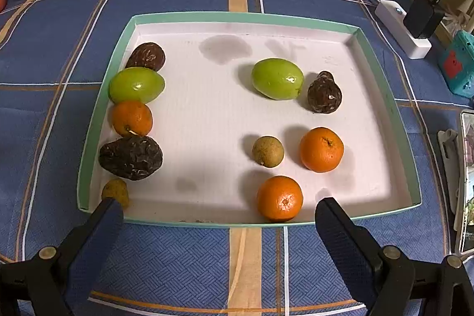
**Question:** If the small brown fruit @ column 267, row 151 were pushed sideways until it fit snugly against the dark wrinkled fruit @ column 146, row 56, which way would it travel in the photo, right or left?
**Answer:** left

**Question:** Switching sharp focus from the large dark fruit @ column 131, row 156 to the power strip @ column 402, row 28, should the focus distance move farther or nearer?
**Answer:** farther

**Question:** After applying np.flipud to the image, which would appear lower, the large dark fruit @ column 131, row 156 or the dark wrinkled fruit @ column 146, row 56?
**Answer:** the dark wrinkled fruit

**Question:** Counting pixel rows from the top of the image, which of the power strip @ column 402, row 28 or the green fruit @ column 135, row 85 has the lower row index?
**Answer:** the power strip

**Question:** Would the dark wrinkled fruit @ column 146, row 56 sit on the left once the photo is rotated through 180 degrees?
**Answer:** no

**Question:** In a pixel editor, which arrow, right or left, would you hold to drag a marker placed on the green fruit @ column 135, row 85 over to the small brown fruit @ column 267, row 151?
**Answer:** right

